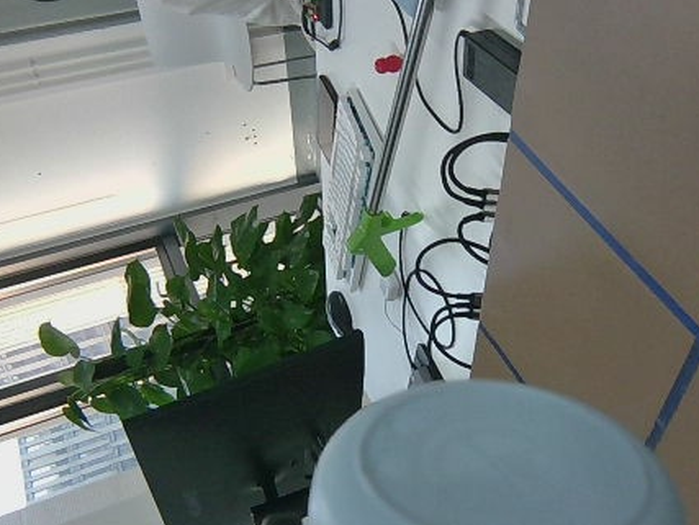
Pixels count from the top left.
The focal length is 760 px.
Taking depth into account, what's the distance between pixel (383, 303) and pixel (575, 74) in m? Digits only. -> 0.838
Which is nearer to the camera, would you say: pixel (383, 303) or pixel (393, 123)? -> pixel (393, 123)
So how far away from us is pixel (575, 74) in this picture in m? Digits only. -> 0.518
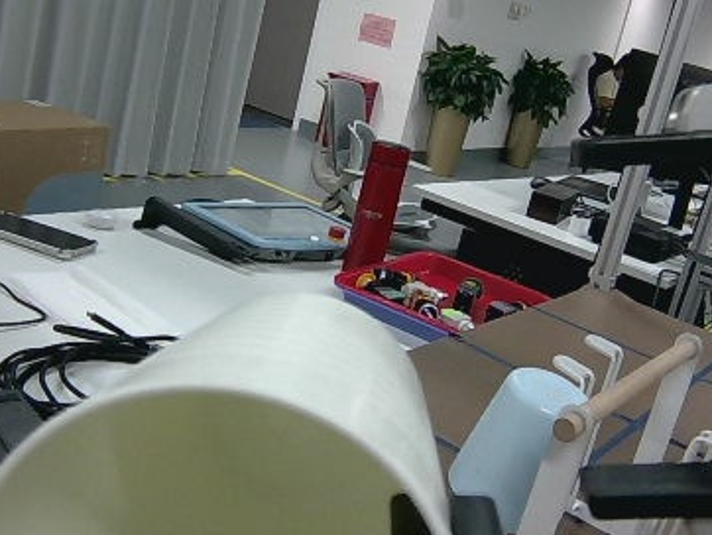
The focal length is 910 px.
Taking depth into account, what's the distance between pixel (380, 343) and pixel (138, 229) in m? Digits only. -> 1.298
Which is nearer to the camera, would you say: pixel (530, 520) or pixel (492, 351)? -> pixel (530, 520)
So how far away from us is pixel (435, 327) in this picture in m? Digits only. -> 1.244
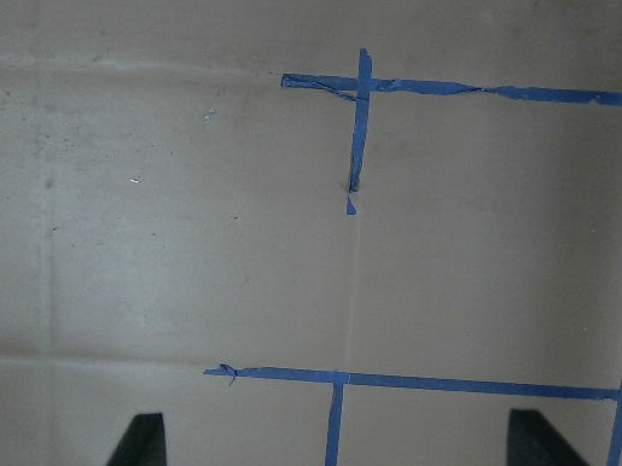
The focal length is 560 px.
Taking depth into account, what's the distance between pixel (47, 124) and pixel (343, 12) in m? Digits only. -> 0.247
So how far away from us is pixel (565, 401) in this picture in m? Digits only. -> 0.484
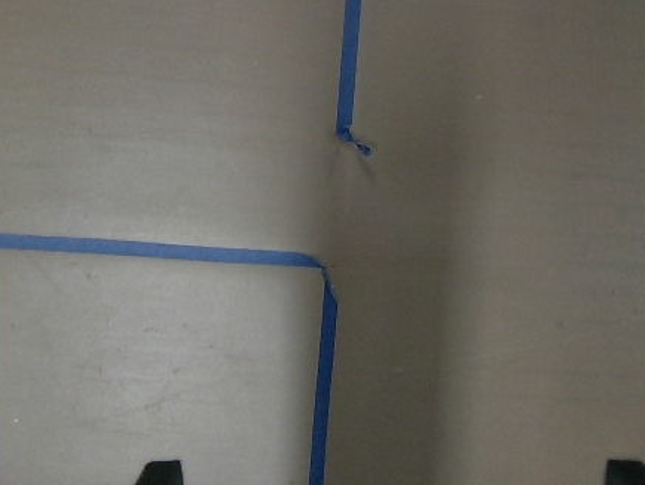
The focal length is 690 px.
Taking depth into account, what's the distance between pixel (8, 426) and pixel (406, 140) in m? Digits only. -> 0.332
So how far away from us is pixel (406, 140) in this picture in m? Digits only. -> 0.449
